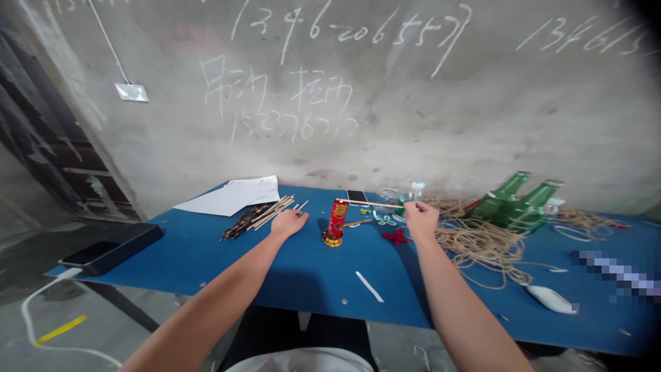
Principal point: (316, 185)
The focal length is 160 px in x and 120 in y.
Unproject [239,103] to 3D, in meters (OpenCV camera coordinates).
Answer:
(-0.314, -0.442, 0.656)

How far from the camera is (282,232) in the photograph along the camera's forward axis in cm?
39.5

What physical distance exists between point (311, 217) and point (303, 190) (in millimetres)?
270

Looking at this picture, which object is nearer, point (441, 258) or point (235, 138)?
point (441, 258)

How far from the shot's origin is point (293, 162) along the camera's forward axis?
783 mm

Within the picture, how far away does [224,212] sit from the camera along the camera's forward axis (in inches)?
20.00

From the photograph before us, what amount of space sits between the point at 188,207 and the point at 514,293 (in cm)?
88.5

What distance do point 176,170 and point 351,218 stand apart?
1.00 metres

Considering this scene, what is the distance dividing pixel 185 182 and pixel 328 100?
0.97m

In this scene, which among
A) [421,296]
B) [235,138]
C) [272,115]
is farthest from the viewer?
[235,138]

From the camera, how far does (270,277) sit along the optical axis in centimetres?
31.2

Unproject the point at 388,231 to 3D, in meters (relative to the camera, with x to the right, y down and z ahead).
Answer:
(0.222, 0.190, 0.501)

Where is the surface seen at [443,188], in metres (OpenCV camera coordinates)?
(0.628, 0.021, 0.800)

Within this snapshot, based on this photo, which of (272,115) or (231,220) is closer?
(231,220)

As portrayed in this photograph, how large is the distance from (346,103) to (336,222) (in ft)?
1.93

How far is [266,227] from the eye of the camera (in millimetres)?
475

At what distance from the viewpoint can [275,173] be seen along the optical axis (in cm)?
83.5

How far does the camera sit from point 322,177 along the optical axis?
0.81 meters

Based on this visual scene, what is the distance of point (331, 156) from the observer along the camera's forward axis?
0.74 meters

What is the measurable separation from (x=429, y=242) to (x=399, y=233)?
0.503ft

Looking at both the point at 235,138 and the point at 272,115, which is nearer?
the point at 272,115

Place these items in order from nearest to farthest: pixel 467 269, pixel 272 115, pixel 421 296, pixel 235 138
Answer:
pixel 421 296 → pixel 467 269 → pixel 272 115 → pixel 235 138

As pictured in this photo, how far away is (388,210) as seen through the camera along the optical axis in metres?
0.61
